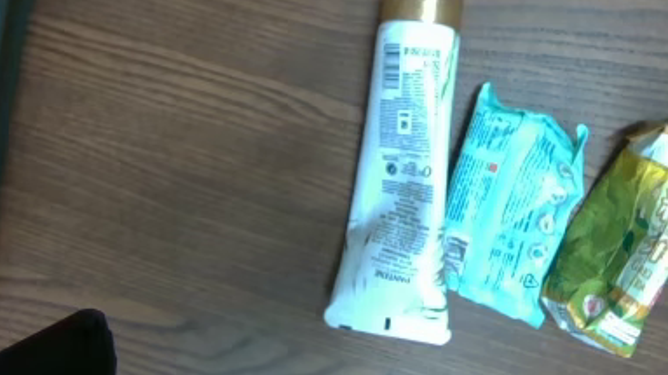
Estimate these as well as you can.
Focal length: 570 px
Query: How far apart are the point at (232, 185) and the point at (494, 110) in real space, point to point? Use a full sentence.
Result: The direct distance between the point at (232, 185) and the point at (494, 110) works out to 0.173 m.
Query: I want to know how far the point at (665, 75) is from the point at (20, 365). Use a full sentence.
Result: The distance separating the point at (665, 75) and the point at (20, 365) is roughly 0.374 m.
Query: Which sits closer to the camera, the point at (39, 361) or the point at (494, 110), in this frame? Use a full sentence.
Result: Between the point at (39, 361) and the point at (494, 110), the one that comes first in depth is the point at (39, 361).
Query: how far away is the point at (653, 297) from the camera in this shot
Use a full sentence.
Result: In camera coordinates, the point at (653, 297) has a depth of 0.296 m.
